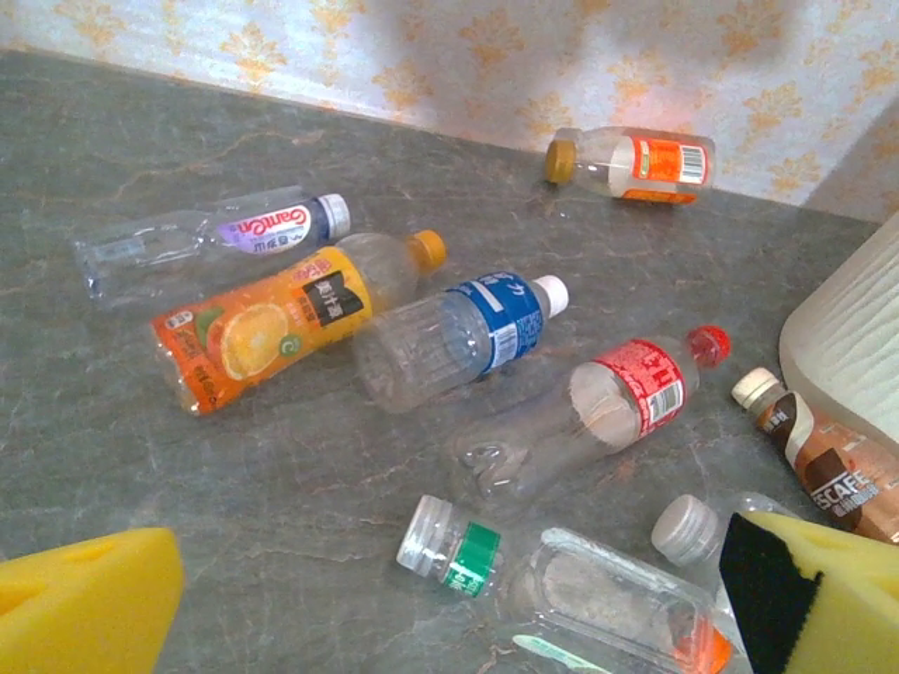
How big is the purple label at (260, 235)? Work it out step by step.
Actual size ≈ 5.6 cm
Opposite edges: (229, 244), (309, 222)
Apparent size = sqrt((309 - 229)^2 + (244 - 222)^2) = 83 px
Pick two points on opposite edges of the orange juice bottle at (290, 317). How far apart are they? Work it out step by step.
Actual size ≈ 20.3 cm
Opposite edges: (168, 371), (444, 249)
Apparent size = sqrt((444 - 168)^2 + (371 - 249)^2) = 302 px
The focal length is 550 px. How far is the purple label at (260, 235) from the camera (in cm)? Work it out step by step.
Distance = focal length * actual size / apparent size = 550 * 5.6 / 83 = 37.1 cm
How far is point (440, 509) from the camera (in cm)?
29.8
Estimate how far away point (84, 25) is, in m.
0.497
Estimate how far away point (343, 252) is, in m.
0.360
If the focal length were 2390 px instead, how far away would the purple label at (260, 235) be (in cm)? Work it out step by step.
Distance = focal length * actual size / apparent size = 2390 * 5.6 / 83 = 161.3 cm
